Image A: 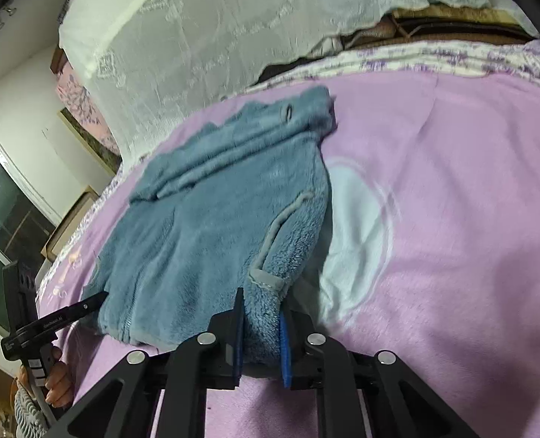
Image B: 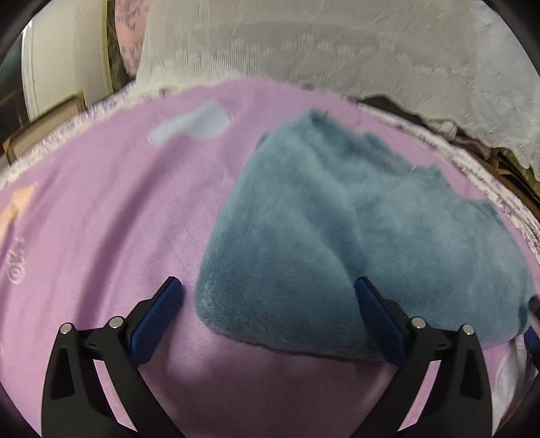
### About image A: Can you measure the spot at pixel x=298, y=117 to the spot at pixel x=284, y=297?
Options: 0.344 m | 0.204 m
0.204 m

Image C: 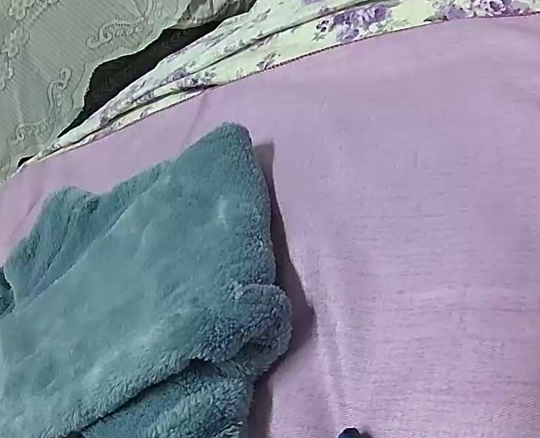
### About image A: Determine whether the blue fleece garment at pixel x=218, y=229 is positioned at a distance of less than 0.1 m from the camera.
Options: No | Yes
No

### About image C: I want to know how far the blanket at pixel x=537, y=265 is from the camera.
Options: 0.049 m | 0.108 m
0.108 m

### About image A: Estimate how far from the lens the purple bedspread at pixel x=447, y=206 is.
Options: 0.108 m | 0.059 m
0.108 m

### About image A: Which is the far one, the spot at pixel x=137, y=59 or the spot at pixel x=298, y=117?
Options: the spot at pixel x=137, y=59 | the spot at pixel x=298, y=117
the spot at pixel x=137, y=59

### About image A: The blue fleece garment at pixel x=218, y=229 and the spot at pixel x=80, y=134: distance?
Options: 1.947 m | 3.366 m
1.947 m

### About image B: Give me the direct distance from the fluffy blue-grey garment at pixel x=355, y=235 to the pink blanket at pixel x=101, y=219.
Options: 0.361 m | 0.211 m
0.211 m

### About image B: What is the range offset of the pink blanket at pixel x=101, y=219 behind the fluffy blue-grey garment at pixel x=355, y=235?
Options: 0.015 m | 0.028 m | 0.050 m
0.028 m

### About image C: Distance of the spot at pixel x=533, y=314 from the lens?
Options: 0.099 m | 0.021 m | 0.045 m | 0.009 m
0.099 m

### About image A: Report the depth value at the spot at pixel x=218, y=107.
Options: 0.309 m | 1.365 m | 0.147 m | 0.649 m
0.649 m

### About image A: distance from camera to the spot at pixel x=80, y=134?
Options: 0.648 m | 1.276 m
1.276 m

